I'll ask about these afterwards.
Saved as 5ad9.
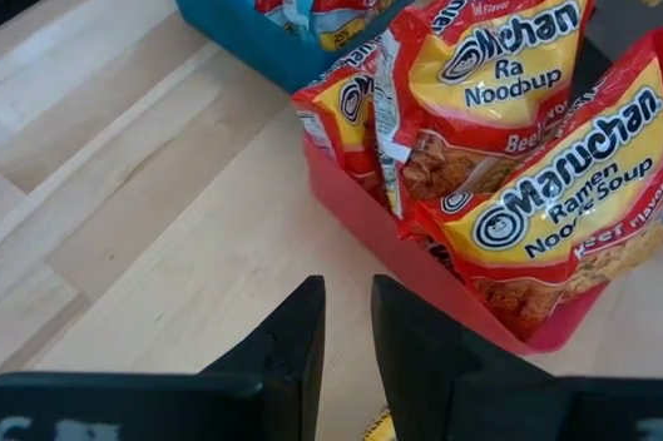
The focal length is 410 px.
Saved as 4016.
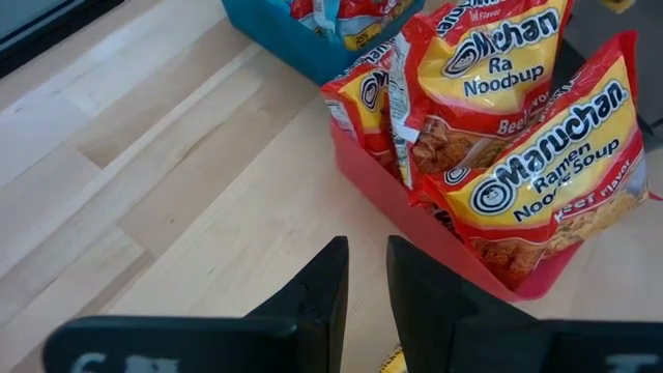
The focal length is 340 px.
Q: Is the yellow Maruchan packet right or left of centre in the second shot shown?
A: right
